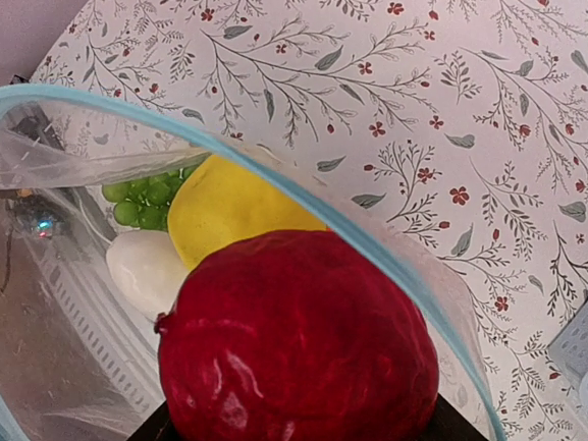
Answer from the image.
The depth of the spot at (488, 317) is 0.267 m.
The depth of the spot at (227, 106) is 0.330 m.
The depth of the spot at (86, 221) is 0.365 m.
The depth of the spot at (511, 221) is 0.266 m.
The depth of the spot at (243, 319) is 0.064 m.
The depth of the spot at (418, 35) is 0.290 m.
